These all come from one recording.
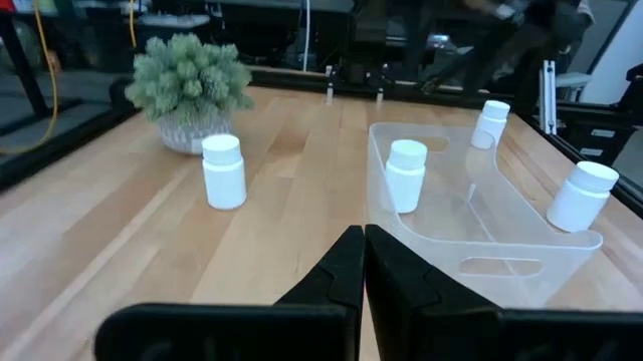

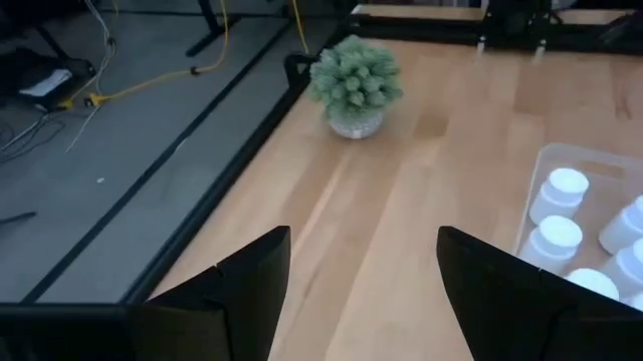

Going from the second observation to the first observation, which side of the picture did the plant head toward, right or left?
Left.

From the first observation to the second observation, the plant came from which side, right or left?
Left.

